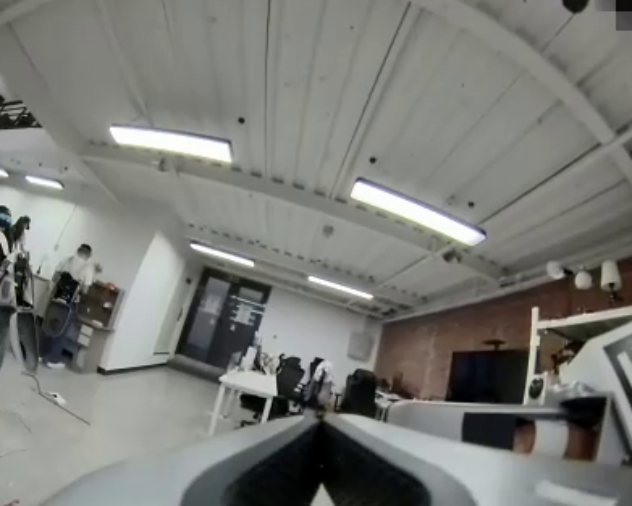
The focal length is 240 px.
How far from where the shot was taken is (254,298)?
4.869 metres

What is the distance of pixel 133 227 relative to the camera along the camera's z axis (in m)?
3.398

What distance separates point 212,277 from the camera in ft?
16.108

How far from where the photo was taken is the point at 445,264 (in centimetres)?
318.0

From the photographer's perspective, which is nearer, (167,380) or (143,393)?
(143,393)

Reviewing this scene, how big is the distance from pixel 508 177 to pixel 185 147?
255.5 centimetres

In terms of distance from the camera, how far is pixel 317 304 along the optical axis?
16.174 ft

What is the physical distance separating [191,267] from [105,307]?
2158mm

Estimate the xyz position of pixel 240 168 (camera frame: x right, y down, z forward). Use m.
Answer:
(-0.803, -0.918, 2.558)

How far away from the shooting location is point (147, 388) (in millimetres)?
2759

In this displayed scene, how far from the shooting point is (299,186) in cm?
261.8

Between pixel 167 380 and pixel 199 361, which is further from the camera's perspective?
pixel 199 361

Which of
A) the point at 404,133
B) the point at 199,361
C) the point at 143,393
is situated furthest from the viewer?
the point at 199,361

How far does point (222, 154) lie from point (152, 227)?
2541 millimetres

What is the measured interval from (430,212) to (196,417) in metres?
3.415

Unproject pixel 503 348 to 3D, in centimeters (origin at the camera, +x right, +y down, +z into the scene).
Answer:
(204.2, 94.8, 210.6)

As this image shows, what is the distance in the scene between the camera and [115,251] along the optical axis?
10.452 feet

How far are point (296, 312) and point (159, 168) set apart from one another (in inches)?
139.70

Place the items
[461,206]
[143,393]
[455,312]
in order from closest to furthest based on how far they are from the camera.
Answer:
[461,206] < [143,393] < [455,312]

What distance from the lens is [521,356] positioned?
1.705 metres

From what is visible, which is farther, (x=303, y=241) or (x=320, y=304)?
(x=320, y=304)

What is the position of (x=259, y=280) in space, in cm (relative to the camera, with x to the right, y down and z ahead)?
(-119.6, 56.2, 504.0)

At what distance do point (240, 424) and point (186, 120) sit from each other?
11.724 ft
